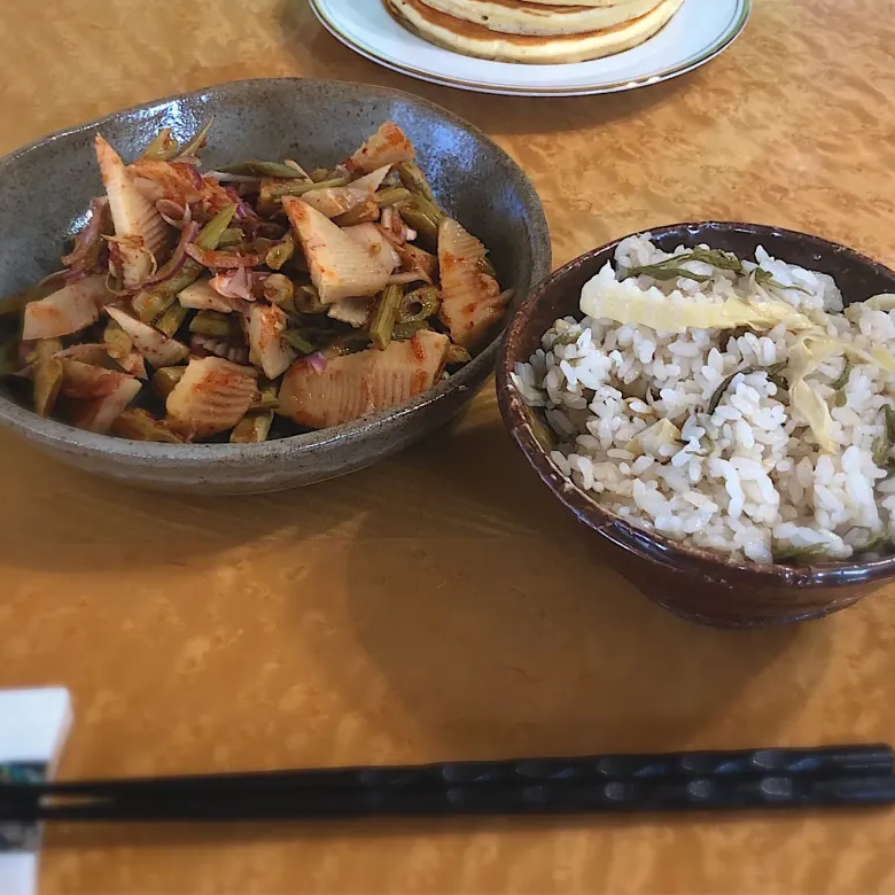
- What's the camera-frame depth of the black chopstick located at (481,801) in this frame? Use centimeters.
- Looks like 36 cm.
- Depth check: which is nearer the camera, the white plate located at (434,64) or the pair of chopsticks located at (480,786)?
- It's the pair of chopsticks.
